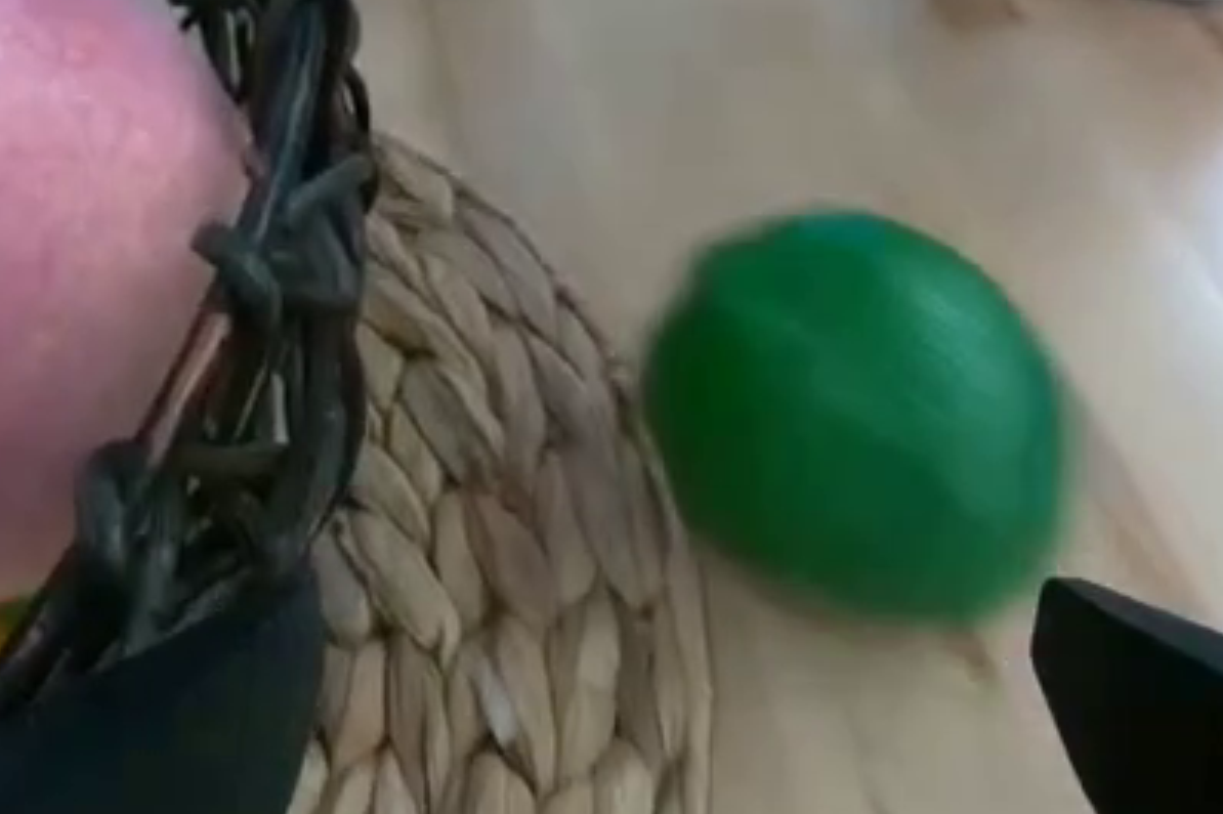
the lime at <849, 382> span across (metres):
0.078
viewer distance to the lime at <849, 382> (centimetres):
17.0
